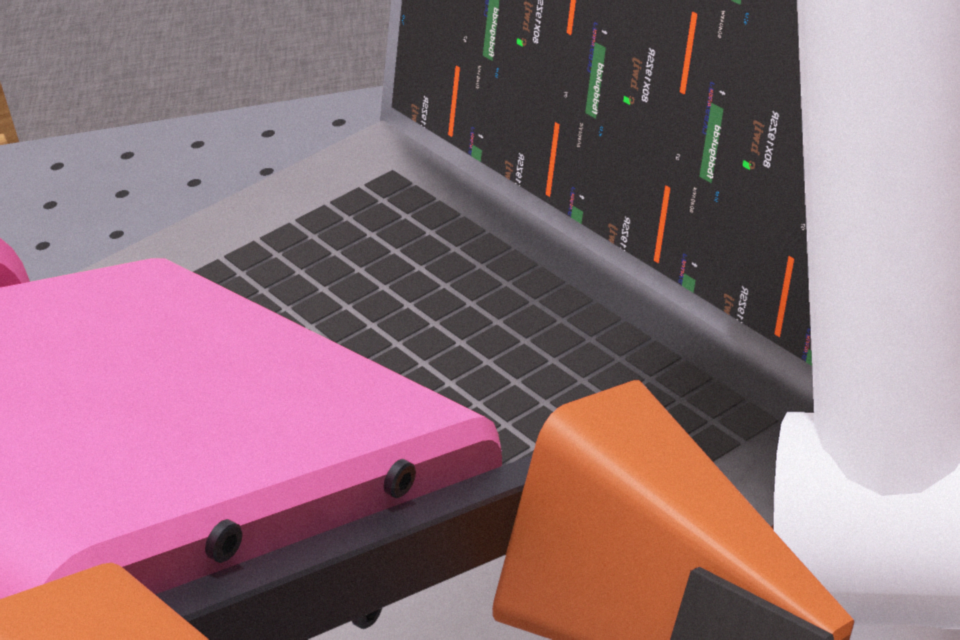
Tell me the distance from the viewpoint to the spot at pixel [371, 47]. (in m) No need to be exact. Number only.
2.5
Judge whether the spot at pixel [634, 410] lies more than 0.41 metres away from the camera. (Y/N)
N
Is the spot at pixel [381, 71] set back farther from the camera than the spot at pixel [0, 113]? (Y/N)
Y
